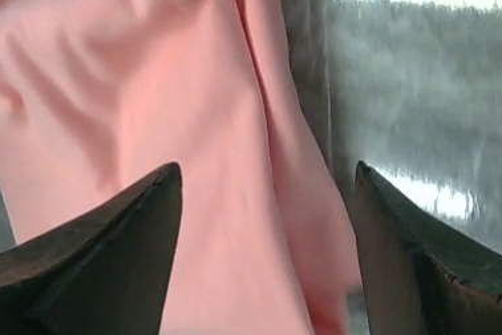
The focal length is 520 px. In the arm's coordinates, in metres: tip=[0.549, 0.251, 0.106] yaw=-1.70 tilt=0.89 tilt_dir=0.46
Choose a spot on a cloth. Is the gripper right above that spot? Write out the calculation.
Cloth: at (112, 60)
Spot straight below the gripper: (386, 127)
Error right in the picture ~ -0.122 m
Error up in the picture ~ 0.025 m
Picture right, in the arm's axes = (cos(yaw), sin(yaw)) = (cos(-1.70), sin(-1.70)) = (-0.129, -0.992)
Picture up, in the arm's axes = (-sin(yaw), cos(yaw)) = (0.992, -0.129)
Move = error right * picture right + error up * picture up = -0.122 * (-0.129, -0.992) + 0.025 * (0.992, -0.129) = (0.041, 0.118) m
New position = tip + move = (0.549, 0.251) + (0.041, 0.118) = (0.590, 0.369) m
Distance to move = sqrt(0.041**2 + 0.118**2) = 0.125 m
Lined up (within 0.02 m)? 0.125 >= 0.02, so no
